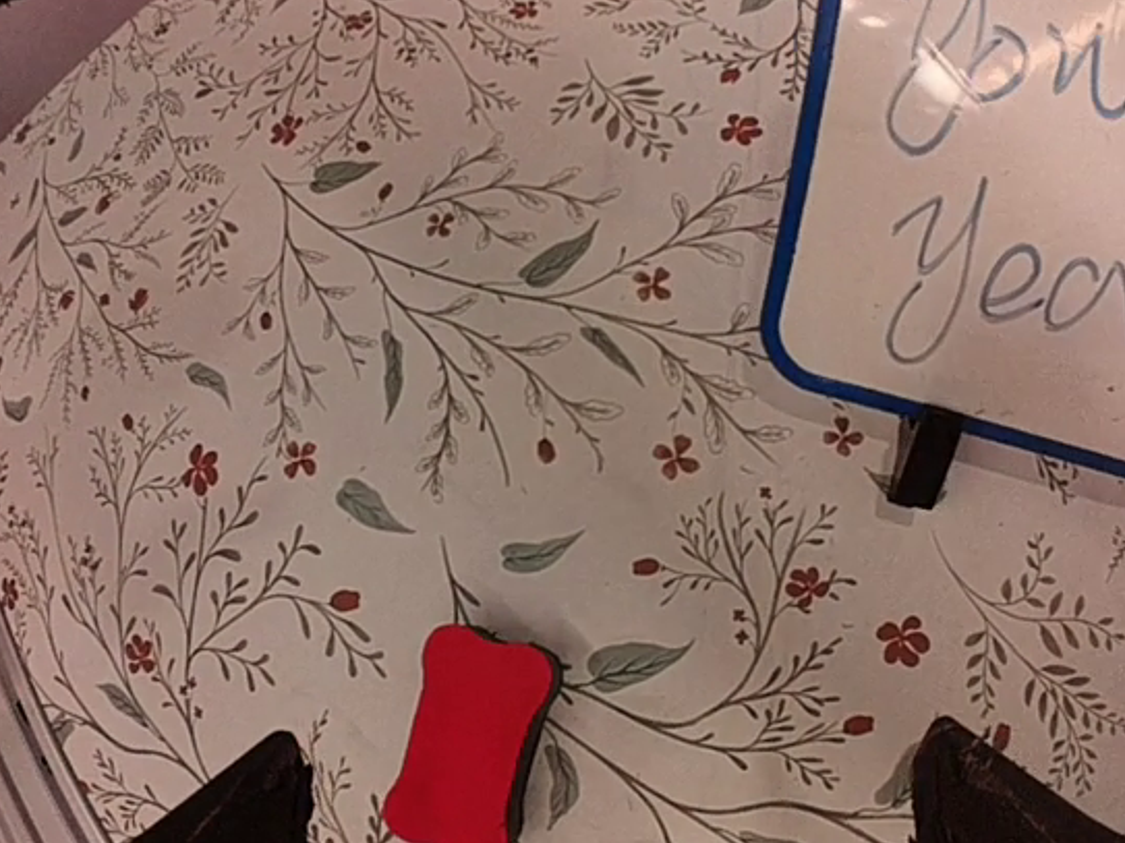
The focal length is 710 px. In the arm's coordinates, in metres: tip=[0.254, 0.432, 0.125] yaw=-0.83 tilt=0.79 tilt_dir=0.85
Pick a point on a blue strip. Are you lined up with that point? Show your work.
Blue strip: at (1039, 446)
Where the gripper would land if lowered straight down: (650, 714)
Gap right in the picture ≈ 0.124 m
Gap up in the picture ≈ 0.069 m
Picture right, in the arm's axes = (cos(yaw), sin(yaw)) = (cos(-0.83), sin(-0.83)) = (0.675, -0.738)
Picture up, in the arm's axes = (-sin(yaw), cos(yaw)) = (0.738, 0.675)
Move = gap right × picture right + gap up × picture up = 0.124 × (0.675, -0.738) + 0.069 × (0.738, 0.675) = (0.135, -0.045) m
Goal = tip + move = (0.254, 0.432) + (0.135, -0.045) = (0.389, 0.387) m
Length of the move = √(0.135² + (-0.045)²) = 0.142 m
Lined up (within 0.02 m)? 0.142 ≥ 0.02, so no
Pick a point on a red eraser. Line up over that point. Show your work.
Red eraser: at (458, 794)
Where the gripper would land if lowered straight down: (650, 714)
Gap right in the picture ≈ -0.054 m
Gap up in the picture ≈ -0.024 m
Picture right, in the arm's axes = (cos(yaw), sin(yaw)) = (cos(-0.83), sin(-0.83)) = (0.675, -0.738)
Picture up, in the arm's axes = (-sin(yaw), cos(yaw)) = (0.738, 0.675)
Move = gap right × picture right + gap up × picture up = -0.054 × (0.675, -0.738) + (-0.024) × (0.738, 0.675) = (-0.054, 0.024) m
Goal = tip + move = (0.254, 0.432) + (-0.054, 0.024) = (0.200, 0.456) m
Length of the move = √((-0.054)² + 0.024²) = 0.059 m
Lined up to begin with (within 0.02 m)? 0.059 ≥ 0.02, so no
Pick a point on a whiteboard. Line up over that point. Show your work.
Whiteboard: at (1020, 235)
Where the gripper would land if lowered straight down: (650, 714)
Gap right in the picture ≈ 0.109 m
Gap up in the picture ≈ 0.116 m
Picture right, in the arm's axes = (cos(yaw), sin(yaw)) = (cos(-0.83), sin(-0.83)) = (0.675, -0.738)
Picture up, in the arm's axes = (-sin(yaw), cos(yaw)) = (0.738, 0.675)
Move = gap right × picture right + gap up × picture up = 0.109 × (0.675, -0.738) + 0.116 × (0.738, 0.675) = (0.159, -0.002) m
Goal = tip + move = (0.254, 0.432) + (0.159, -0.002) = (0.413, 0.430) m
Length of the move = √(0.159² + (-0.002)²) = 0.159 m
Lined up to begin with (within 0.02 m)? 0.159 ≥ 0.02, so no
